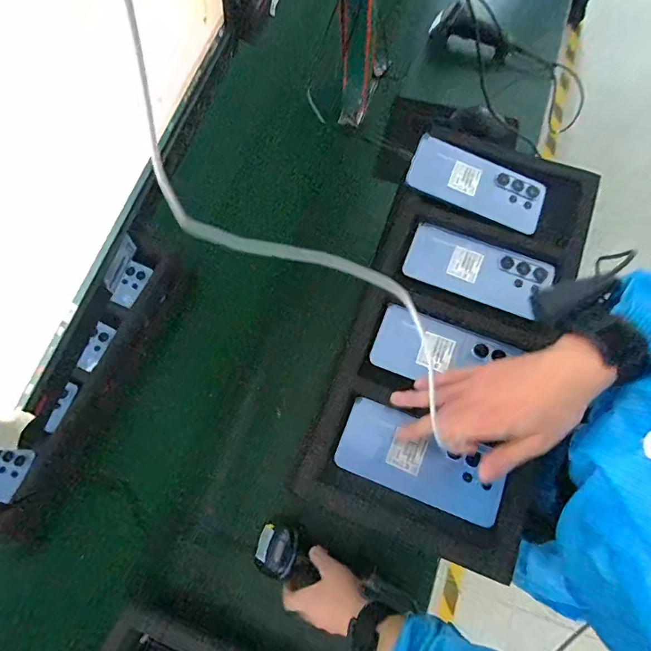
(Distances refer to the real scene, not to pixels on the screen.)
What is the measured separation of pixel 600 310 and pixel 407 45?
894 mm

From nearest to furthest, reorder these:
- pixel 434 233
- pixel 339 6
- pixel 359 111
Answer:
pixel 434 233, pixel 339 6, pixel 359 111

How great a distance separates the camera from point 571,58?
1881 millimetres

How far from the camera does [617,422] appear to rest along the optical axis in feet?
1.147

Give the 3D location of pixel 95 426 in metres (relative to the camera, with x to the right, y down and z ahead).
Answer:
(-0.341, 0.149, 0.655)

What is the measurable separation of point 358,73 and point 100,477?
81.9 centimetres

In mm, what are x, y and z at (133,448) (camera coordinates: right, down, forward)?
(-288, 184, 664)

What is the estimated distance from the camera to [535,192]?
1.785ft

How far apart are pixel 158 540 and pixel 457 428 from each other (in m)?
0.467

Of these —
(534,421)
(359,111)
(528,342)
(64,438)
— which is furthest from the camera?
(359,111)

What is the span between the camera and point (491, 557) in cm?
41.9

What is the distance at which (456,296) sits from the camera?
1.704 feet

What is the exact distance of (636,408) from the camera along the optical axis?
33.8 centimetres

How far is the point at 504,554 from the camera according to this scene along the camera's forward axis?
16.43 inches

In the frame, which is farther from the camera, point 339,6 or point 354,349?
point 339,6

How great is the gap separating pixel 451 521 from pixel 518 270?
0.958 feet

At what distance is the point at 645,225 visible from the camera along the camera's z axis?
1.431 m

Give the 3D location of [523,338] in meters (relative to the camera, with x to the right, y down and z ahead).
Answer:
(0.221, 0.014, 0.496)

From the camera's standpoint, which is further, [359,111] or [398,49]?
[398,49]

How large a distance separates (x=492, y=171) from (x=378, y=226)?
158 millimetres

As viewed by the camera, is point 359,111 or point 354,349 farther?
point 359,111

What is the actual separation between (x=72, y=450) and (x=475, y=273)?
61.0 centimetres

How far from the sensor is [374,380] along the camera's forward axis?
487 millimetres
